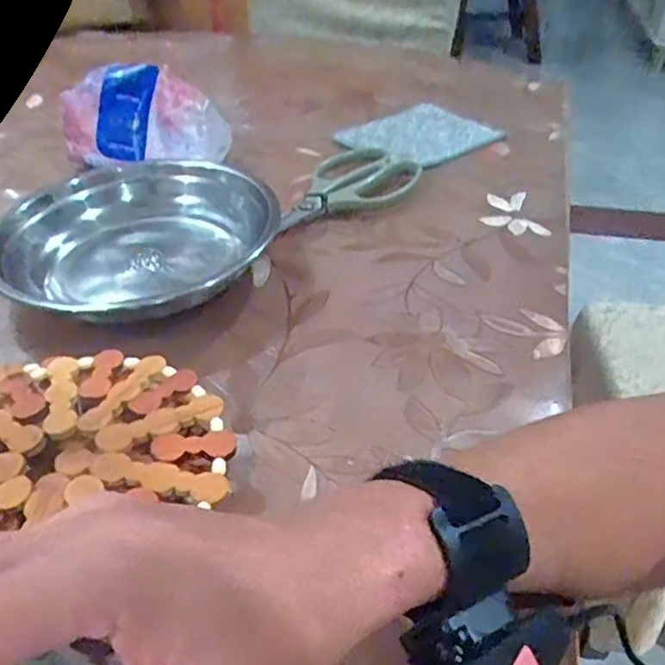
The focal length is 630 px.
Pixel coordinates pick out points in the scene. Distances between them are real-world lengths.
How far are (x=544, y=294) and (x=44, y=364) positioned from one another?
350mm

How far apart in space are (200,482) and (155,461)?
28 millimetres

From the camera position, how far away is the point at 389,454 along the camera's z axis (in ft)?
1.173

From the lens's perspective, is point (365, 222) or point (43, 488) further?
point (365, 222)

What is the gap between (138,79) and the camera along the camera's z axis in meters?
0.611

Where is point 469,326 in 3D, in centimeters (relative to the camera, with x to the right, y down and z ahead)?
(9.7, -0.4, 44.6)

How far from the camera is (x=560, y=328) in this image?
43.8cm

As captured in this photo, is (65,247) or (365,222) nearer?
(65,247)

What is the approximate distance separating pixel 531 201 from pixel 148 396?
0.428m

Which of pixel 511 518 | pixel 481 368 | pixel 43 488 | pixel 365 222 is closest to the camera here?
pixel 511 518

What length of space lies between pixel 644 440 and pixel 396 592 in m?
0.153

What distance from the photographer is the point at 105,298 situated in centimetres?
47.5

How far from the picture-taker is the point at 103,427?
1.088 feet

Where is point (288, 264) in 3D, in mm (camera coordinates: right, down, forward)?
(-35, -55, 512)

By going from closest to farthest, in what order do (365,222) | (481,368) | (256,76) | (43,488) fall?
(43,488)
(481,368)
(365,222)
(256,76)

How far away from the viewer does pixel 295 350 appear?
0.433 m

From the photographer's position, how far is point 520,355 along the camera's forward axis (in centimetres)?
42.1

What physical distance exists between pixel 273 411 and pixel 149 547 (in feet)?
0.729

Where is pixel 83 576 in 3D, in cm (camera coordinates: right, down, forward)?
(-6.0, 5.9, 15.3)

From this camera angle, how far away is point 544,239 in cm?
53.8

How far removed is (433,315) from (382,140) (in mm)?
313

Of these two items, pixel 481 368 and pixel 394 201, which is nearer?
pixel 481 368

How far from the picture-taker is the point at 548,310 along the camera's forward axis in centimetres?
46.1
